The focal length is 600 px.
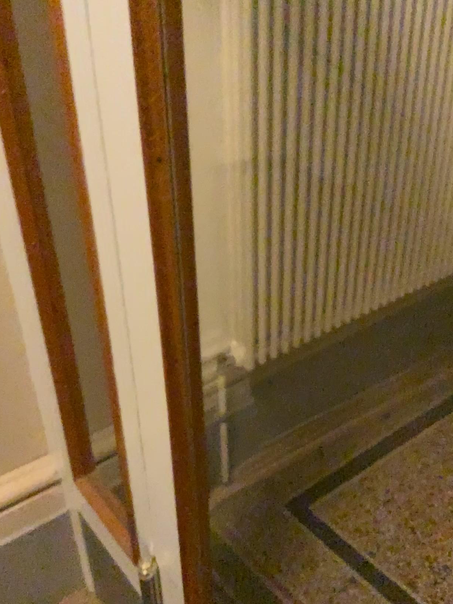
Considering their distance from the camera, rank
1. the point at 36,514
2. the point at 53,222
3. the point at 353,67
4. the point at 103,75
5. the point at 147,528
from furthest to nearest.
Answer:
the point at 353,67
the point at 36,514
the point at 53,222
the point at 147,528
the point at 103,75

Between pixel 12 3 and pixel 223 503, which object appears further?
pixel 223 503

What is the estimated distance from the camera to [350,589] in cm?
156

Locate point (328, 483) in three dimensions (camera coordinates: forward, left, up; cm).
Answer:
(190, -33, -59)

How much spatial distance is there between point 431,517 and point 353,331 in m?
0.68

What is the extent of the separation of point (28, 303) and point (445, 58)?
140 centimetres

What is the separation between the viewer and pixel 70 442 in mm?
1304

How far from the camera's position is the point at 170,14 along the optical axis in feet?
1.94

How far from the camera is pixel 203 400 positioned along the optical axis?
1814 millimetres

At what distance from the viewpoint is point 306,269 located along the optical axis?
1.75 metres

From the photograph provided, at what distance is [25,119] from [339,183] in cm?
94

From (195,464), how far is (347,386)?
1490mm

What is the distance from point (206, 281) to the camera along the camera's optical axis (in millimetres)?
1706

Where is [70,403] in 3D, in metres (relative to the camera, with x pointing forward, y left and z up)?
(1.26, 0.33, -0.21)

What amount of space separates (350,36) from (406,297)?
3.31 feet

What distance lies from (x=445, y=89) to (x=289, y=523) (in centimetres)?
140

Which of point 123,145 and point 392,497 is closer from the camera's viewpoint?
point 123,145

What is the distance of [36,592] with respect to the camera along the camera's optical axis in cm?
149

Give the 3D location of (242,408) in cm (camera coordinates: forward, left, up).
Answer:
(191, -5, -34)

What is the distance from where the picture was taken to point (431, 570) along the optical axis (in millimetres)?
1609

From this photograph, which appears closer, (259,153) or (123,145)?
(123,145)

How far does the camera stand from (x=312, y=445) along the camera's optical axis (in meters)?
2.08

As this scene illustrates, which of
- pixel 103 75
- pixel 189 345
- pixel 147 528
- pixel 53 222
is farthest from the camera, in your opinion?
pixel 53 222
